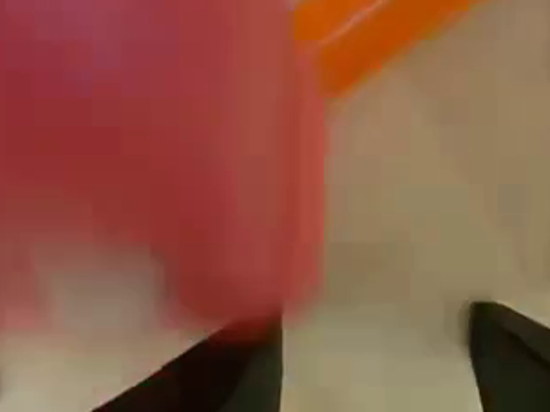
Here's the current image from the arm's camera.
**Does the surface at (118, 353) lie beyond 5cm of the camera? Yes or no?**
Yes

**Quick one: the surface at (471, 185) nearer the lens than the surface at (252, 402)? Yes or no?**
No

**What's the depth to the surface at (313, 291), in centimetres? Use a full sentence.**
The depth at the surface at (313, 291) is 11.1cm.

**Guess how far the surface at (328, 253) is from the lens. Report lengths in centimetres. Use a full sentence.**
The distance between the lens and the surface at (328, 253) is 10.9cm.

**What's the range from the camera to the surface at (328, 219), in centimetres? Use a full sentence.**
The estimated depth of the surface at (328, 219) from the camera is 10.7cm.

